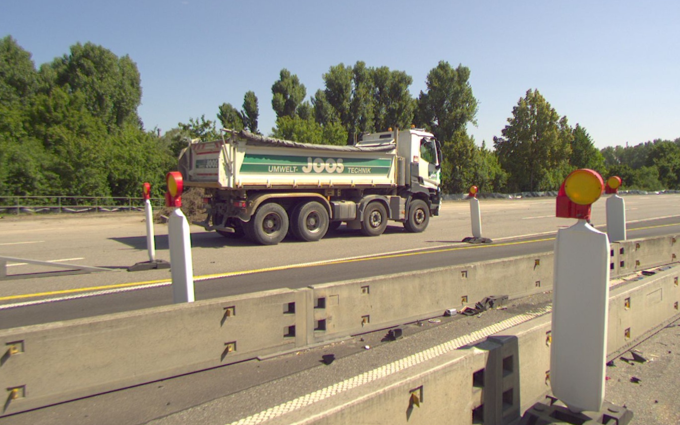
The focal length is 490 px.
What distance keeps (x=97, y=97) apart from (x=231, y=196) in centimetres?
4691

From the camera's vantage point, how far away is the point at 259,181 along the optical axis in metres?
12.2

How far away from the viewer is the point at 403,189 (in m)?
16.5

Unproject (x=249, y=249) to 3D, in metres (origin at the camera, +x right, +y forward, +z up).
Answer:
(-2.14, 11.67, -0.83)

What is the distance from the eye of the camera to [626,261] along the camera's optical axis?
8.28m

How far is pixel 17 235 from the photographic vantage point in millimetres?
13882

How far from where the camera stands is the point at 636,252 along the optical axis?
8392 mm

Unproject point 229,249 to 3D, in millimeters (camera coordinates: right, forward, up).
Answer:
(-2609, 11568, -834)

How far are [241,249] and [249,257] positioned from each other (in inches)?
50.9

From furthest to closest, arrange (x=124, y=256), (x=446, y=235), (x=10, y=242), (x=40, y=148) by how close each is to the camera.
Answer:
1. (x=40, y=148)
2. (x=446, y=235)
3. (x=10, y=242)
4. (x=124, y=256)

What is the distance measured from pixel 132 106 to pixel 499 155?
4190 centimetres

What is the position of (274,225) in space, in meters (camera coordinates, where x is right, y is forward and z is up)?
(-1.71, 12.92, -0.33)

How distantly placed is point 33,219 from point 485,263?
1752cm

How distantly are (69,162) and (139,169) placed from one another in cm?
441

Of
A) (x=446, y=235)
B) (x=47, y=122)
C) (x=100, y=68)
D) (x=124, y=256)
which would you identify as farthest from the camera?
(x=100, y=68)

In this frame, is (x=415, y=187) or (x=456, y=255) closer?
(x=456, y=255)

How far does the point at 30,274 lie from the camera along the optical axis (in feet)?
26.5

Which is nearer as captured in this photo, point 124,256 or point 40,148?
point 124,256

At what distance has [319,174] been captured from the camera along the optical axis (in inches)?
539

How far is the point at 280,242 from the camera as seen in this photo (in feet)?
42.6

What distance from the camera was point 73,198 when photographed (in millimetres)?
28085

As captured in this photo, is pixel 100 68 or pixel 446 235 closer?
pixel 446 235

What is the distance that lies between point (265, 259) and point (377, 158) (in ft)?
19.6
